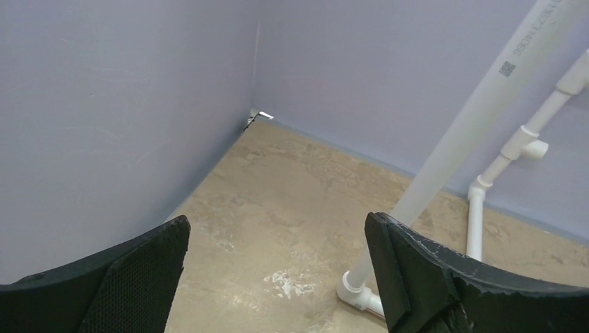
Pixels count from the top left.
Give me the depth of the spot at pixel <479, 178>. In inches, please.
Depth: 25.3 inches.

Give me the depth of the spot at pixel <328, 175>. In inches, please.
Depth: 25.1 inches.

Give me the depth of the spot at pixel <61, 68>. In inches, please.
Depth: 10.6 inches.

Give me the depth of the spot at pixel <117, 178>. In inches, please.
Depth: 15.3 inches.

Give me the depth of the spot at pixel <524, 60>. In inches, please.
Depth: 7.3 inches.

